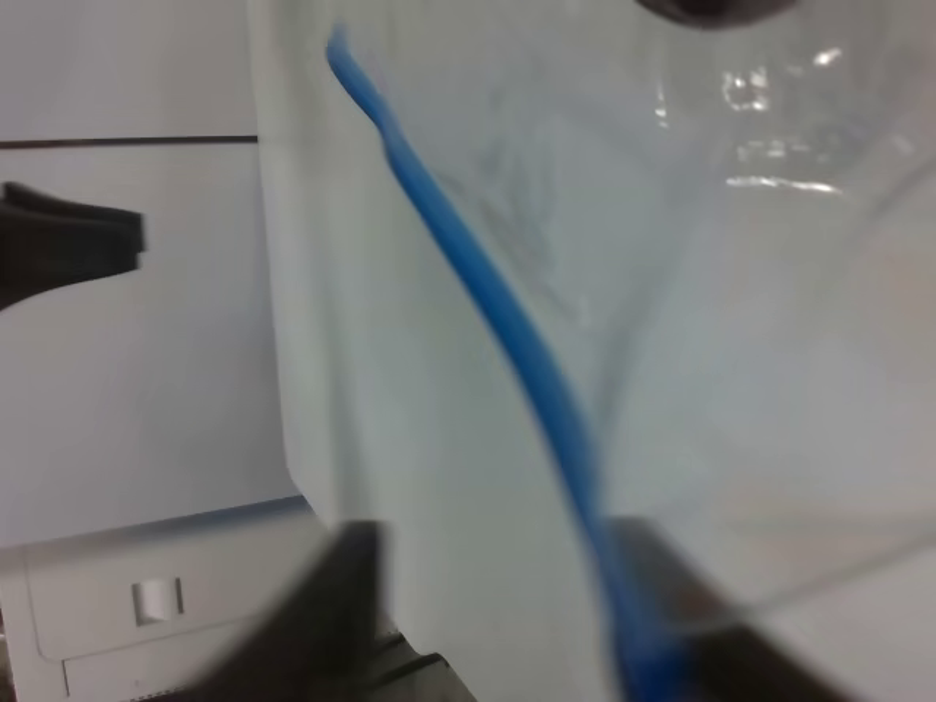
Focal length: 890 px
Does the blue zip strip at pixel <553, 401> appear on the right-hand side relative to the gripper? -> yep
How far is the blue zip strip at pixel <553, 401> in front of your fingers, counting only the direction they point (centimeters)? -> about 22.4 cm
